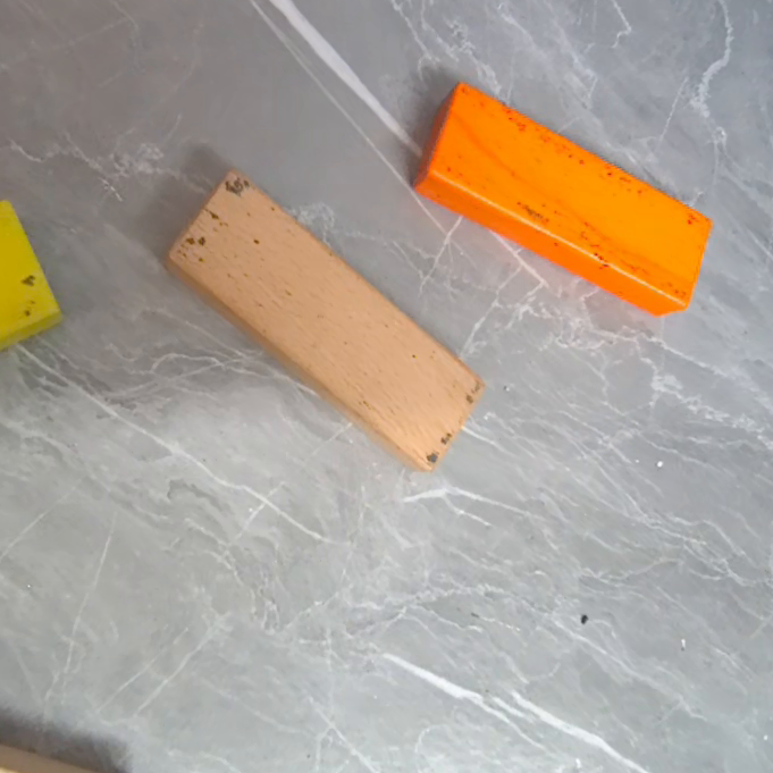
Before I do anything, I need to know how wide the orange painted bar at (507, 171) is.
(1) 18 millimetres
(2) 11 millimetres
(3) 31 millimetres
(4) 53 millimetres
(3) 31 millimetres
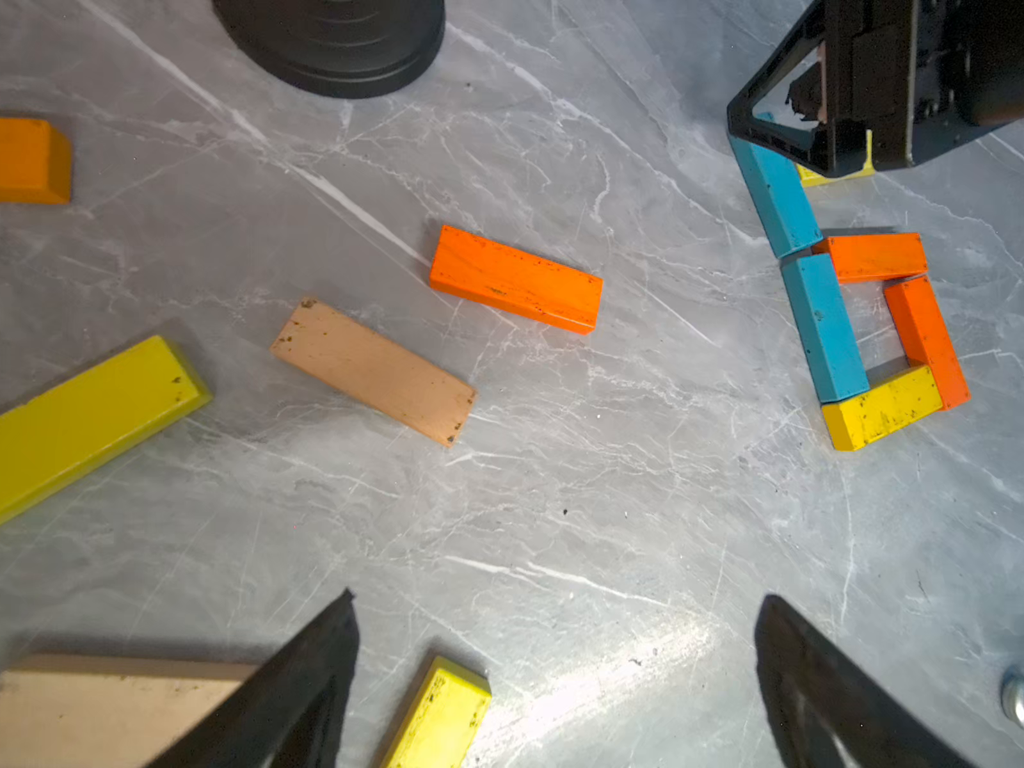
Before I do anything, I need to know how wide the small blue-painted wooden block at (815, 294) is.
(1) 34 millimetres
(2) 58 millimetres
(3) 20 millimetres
(1) 34 millimetres
